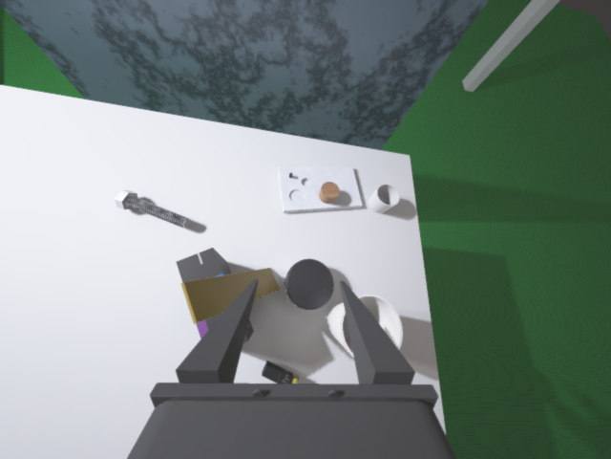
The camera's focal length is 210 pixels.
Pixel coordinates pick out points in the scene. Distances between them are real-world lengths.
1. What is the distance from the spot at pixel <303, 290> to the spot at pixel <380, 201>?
approx. 232 mm
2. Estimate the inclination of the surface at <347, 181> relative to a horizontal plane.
approx. 0°
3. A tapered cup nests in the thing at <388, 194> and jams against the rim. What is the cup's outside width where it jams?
approx. 47 mm
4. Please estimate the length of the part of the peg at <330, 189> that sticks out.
approx. 24 mm
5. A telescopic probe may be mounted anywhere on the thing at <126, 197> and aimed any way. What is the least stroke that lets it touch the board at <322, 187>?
approx. 169 mm
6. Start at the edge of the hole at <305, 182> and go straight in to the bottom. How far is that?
approx. 7 mm
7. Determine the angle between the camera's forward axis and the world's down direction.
approx. 22°
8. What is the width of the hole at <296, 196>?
approx. 31 mm
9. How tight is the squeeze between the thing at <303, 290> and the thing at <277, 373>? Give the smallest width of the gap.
approx. 92 mm
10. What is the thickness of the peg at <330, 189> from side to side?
approx. 38 mm
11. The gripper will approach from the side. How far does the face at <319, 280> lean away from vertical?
approx. 90°
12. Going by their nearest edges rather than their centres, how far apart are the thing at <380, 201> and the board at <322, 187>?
approx. 21 mm
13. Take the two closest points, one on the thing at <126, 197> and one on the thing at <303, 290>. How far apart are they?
approx. 198 mm
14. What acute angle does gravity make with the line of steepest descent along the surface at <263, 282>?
approx. 32°
